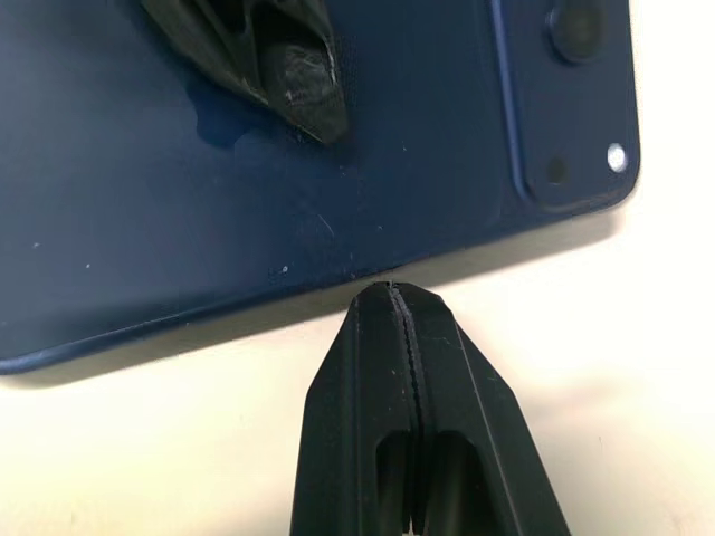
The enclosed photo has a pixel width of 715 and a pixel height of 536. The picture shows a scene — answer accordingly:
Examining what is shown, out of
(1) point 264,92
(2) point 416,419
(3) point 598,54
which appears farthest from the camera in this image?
(3) point 598,54

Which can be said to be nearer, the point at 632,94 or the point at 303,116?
the point at 303,116

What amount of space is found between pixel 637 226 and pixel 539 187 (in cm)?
4.9

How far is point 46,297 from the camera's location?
0.266 feet

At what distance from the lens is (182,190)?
0.291 ft

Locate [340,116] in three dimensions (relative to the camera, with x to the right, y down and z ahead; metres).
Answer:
(-0.002, -0.030, 0.087)

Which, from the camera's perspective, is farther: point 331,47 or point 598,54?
point 598,54

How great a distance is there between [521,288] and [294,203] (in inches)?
2.83

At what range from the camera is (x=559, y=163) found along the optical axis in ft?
0.363

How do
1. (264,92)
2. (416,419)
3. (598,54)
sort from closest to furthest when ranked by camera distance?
1. (416,419)
2. (264,92)
3. (598,54)

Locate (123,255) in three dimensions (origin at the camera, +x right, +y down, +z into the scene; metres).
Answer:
(-0.045, -0.002, 0.086)

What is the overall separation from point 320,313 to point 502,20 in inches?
3.20

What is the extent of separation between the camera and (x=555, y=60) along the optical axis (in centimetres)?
10.8

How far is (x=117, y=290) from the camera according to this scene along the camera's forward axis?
83mm

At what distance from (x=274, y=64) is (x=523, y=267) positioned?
87mm

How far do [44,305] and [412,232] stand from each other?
0.075 m

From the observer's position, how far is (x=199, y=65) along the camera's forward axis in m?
0.080

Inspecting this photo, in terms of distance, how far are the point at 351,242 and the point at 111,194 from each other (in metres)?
0.049

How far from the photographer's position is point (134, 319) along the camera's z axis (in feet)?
0.272

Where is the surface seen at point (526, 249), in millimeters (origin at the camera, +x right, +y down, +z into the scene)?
(50, -5, 126)

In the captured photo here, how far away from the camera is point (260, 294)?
0.090m

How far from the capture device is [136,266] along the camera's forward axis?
0.085 metres

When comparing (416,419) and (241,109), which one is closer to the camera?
(416,419)
